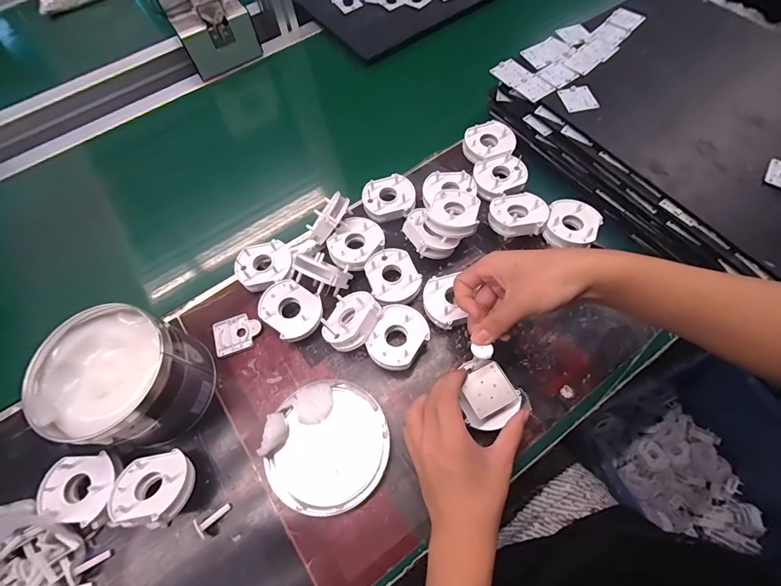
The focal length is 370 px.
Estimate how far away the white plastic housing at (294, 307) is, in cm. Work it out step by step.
Opposite edges: (266, 289), (313, 332)
Physical size ≈ 7.7 cm
Apparent size = √((313 - 266)² + (332 - 289)²) = 64 px
Depth = focal length × physical size / apparent size = 370 × 7.7 / 64 = 44.5 cm
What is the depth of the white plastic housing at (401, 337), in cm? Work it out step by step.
Opposite edges: (413, 308), (383, 368)
Physical size ≈ 7.7 cm
Apparent size = √((413 - 383)² + (368 - 308)²) = 67 px
Depth = focal length × physical size / apparent size = 370 × 7.7 / 67 = 42.5 cm
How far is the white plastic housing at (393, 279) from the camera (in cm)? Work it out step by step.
Opposite edges: (365, 276), (421, 276)
Physical size ≈ 6.8 cm
Apparent size = 421 - 365 = 56 px
Depth = focal length × physical size / apparent size = 370 × 6.8 / 56 = 44.9 cm
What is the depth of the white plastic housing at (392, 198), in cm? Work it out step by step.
Opposite edges: (361, 198), (415, 198)
Physical size ≈ 7.3 cm
Apparent size = 415 - 361 = 54 px
Depth = focal length × physical size / apparent size = 370 × 7.3 / 54 = 50.0 cm
